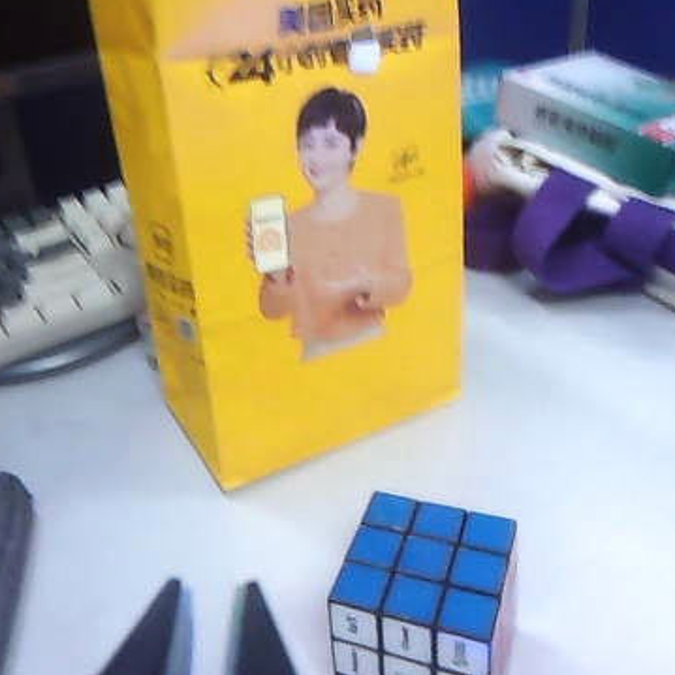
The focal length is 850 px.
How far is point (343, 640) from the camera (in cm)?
30.6
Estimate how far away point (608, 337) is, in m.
0.531
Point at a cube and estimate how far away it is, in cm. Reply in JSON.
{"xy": [423, 593], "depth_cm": 29.9}
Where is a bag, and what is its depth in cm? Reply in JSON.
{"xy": [277, 23], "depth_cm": 36.1}
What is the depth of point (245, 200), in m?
0.384
